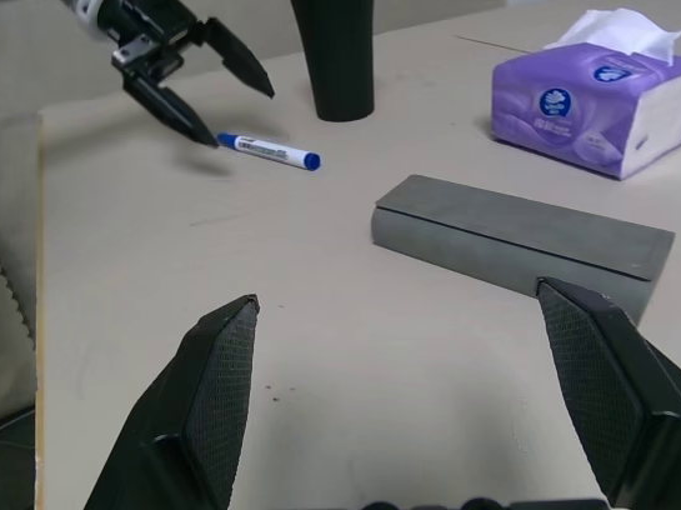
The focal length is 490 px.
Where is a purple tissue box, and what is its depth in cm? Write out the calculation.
Pixel: (601, 110)
Edge pixels: (588, 167), (604, 47)
Span in pixels = √((604 − 588)² + (167 − 47)²) = 121 px
Physical span ≈ 8.5 cm
Depth = focal length × physical span / span in pixels = 490 × 8.5 / 121 = 34.4 cm
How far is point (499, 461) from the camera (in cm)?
17.6
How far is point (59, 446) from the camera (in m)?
0.205
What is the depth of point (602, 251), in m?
0.229
